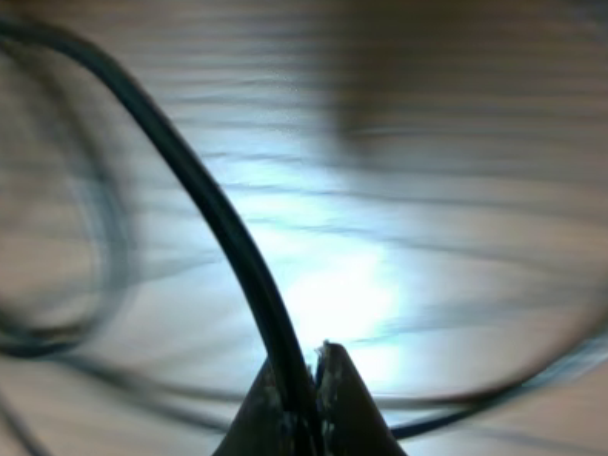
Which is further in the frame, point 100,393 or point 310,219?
point 100,393

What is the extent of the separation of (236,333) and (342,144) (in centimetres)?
7.0

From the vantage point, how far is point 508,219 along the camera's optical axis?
0.424ft

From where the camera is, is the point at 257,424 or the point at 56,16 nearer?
the point at 257,424

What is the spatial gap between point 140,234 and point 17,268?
4.6cm

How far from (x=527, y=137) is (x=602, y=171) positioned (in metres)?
0.020

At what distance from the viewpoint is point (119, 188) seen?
13.9 centimetres

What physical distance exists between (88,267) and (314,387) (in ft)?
0.337

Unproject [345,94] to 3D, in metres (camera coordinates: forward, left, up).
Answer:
(0.120, -0.010, 0.032)

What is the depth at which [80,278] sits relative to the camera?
0.509 feet

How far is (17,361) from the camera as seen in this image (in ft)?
0.574

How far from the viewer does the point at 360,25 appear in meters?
0.113

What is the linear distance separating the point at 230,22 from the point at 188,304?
0.083 meters

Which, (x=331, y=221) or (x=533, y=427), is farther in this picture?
(x=533, y=427)

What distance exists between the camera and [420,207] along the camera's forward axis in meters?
0.131

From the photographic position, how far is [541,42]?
110 millimetres

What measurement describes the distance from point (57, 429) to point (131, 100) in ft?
0.441

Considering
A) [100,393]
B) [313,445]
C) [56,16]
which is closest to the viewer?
[313,445]

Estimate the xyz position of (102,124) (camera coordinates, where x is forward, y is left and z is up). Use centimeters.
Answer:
(13.1, 5.4, 2.8)

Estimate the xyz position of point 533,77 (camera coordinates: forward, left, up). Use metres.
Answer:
(0.114, -0.052, 0.034)

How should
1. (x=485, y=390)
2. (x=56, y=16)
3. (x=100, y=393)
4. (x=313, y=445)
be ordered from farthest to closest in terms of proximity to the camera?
(x=100, y=393), (x=485, y=390), (x=56, y=16), (x=313, y=445)

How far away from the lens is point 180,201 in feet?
0.455

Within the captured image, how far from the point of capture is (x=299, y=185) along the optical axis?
132 millimetres
